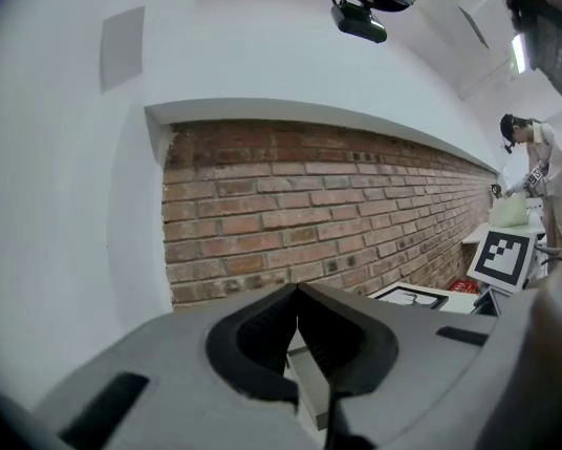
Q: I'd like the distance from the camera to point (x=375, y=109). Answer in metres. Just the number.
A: 0.466
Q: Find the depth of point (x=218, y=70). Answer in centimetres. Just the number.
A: 34.0
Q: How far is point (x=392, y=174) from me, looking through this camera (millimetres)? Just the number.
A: 631
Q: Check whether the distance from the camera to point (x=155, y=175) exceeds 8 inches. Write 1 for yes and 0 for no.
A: 1
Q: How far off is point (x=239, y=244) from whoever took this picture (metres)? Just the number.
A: 0.461
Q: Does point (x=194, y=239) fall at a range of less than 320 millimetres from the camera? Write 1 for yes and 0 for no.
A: 0
